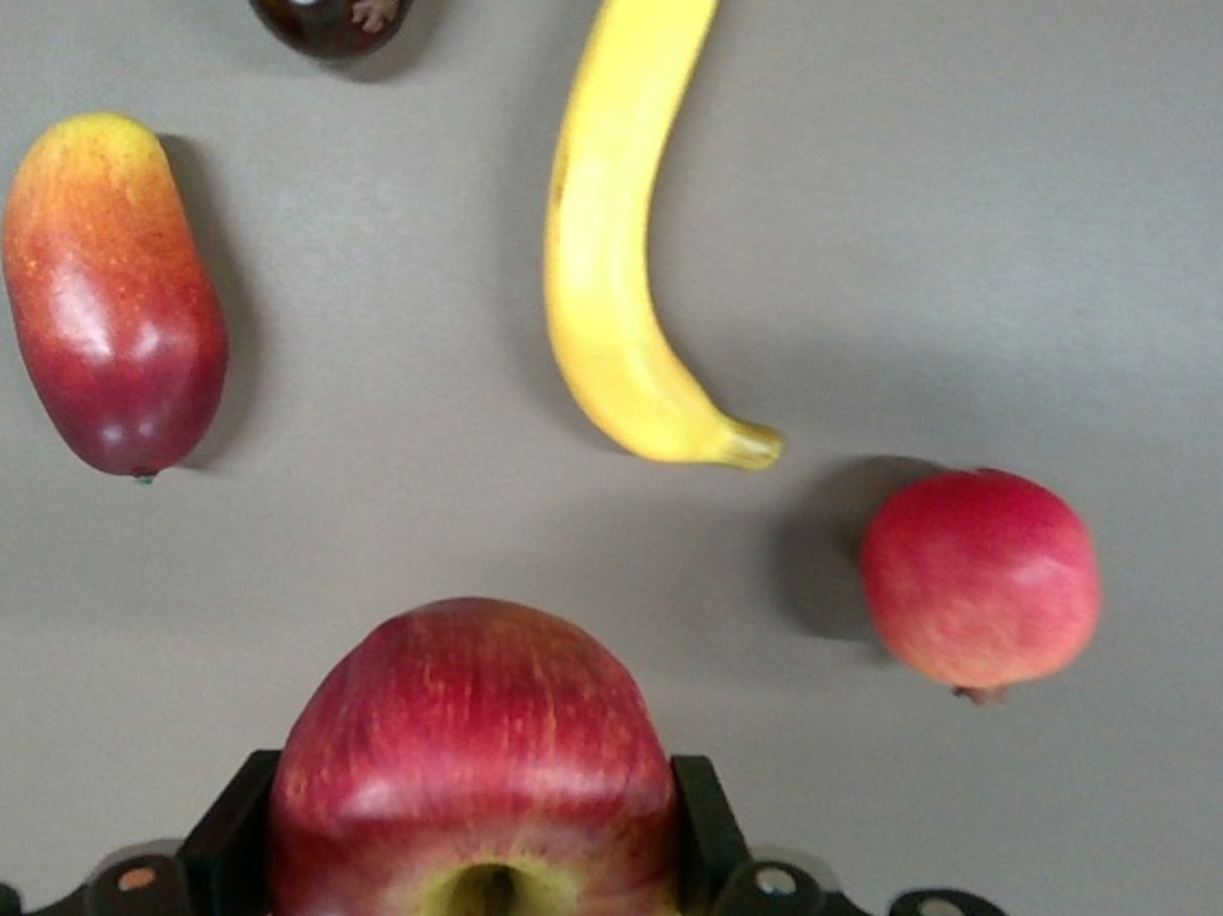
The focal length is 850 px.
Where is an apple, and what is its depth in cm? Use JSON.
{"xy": [474, 808], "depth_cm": 12.2}
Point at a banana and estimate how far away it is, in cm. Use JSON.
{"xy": [620, 365], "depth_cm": 29.2}
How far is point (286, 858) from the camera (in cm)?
12.8
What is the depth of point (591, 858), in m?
0.127
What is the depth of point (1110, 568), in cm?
34.4
